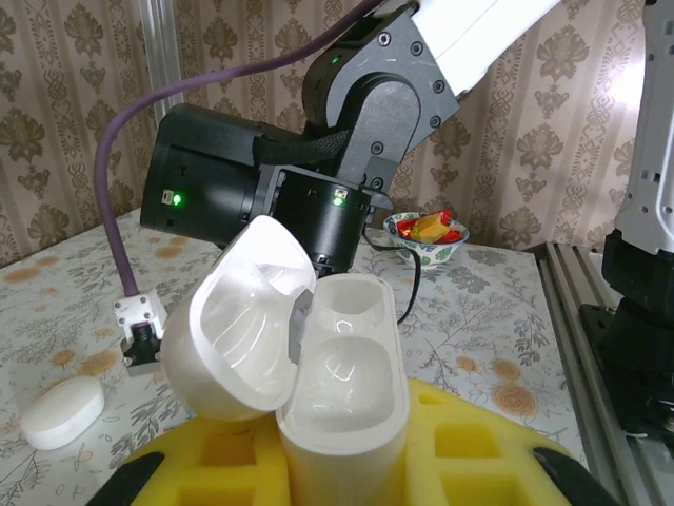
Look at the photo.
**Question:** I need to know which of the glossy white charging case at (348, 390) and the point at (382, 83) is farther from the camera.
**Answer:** Between the point at (382, 83) and the glossy white charging case at (348, 390), the one that lies farther from the camera is the point at (382, 83).

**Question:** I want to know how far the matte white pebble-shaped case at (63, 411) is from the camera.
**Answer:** As far as I can tell, the matte white pebble-shaped case at (63, 411) is 12.2 inches from the camera.

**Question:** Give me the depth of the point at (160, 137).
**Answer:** The camera is separated from the point at (160, 137) by 7.9 inches.

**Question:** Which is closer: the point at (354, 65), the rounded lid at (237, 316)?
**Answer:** Between the rounded lid at (237, 316) and the point at (354, 65), the nearer to the camera turns out to be the rounded lid at (237, 316).

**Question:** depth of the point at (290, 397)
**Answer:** As far as I can tell, the point at (290, 397) is 2.6 inches from the camera.

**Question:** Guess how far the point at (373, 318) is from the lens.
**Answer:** The point at (373, 318) appears at a camera distance of 3.2 inches.

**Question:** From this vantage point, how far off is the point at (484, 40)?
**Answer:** Relative to the camera, the point at (484, 40) sits at a depth of 8.3 inches.

